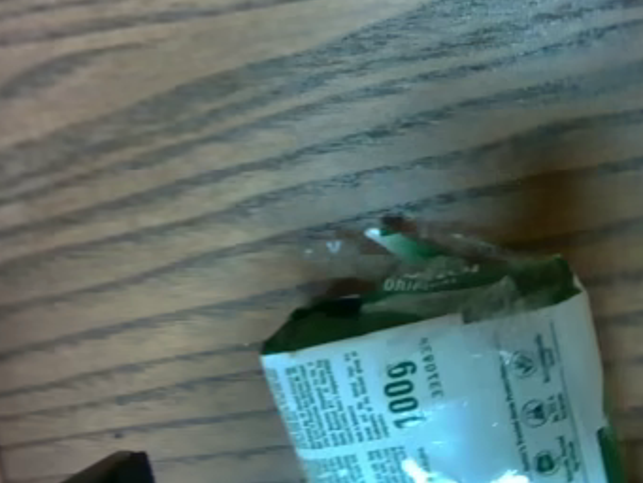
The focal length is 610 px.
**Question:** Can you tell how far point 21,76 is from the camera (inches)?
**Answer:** 5.6 inches

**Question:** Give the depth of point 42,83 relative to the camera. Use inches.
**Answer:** 5.5 inches

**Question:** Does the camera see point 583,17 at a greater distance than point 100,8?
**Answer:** No

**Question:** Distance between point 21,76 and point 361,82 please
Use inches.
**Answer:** 2.9 inches

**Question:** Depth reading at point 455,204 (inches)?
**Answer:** 4.8 inches

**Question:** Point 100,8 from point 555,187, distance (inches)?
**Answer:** 3.9 inches

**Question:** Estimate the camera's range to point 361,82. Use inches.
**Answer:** 4.8 inches

